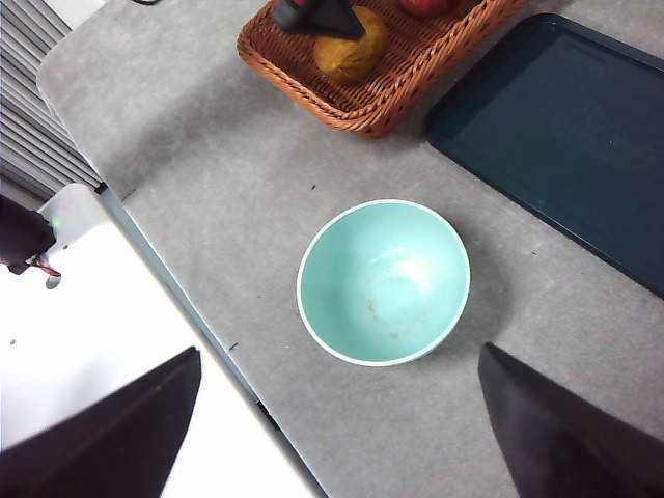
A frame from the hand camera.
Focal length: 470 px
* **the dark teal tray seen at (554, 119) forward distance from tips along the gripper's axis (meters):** 0.29
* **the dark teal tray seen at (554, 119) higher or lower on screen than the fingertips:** higher
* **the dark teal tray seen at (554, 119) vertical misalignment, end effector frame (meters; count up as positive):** 0.03
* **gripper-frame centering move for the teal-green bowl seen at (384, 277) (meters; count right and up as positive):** [0.03, -0.08]
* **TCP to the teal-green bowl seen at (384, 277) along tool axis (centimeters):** 23
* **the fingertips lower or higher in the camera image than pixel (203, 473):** higher
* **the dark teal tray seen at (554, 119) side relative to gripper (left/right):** right
